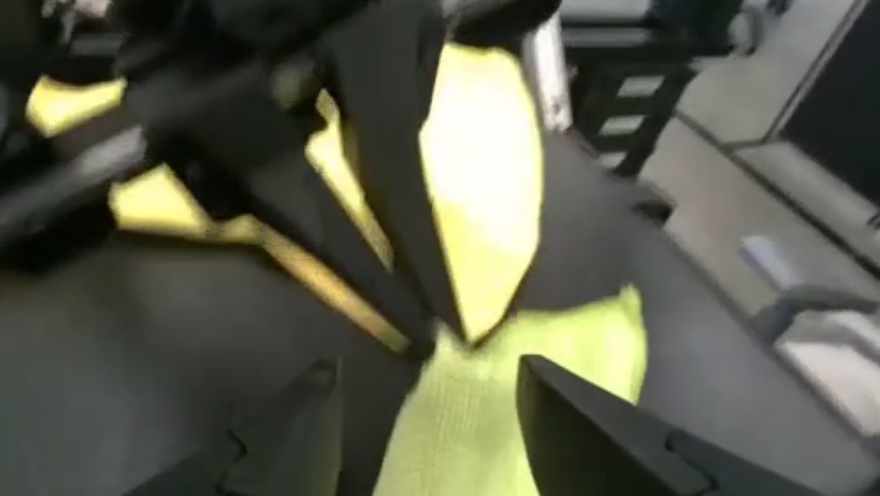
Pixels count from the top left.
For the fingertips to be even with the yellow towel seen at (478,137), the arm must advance 27.0 cm.
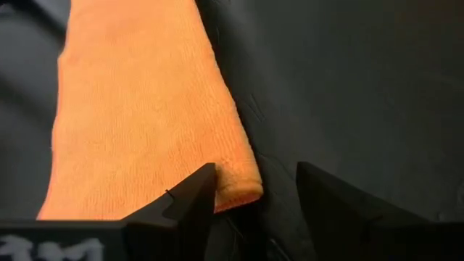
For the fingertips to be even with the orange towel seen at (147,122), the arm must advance 4.8 cm.
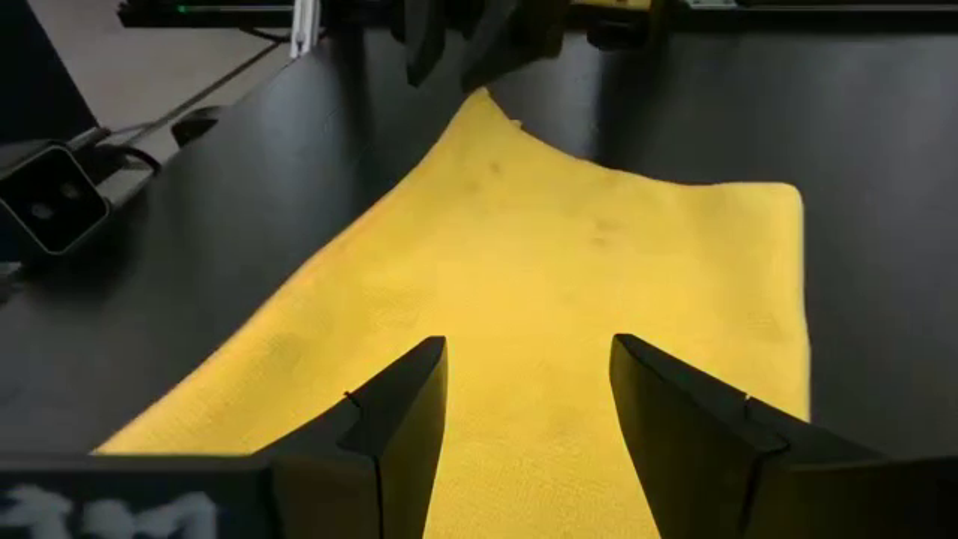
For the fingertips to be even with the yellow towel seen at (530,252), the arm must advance 13.1 cm.
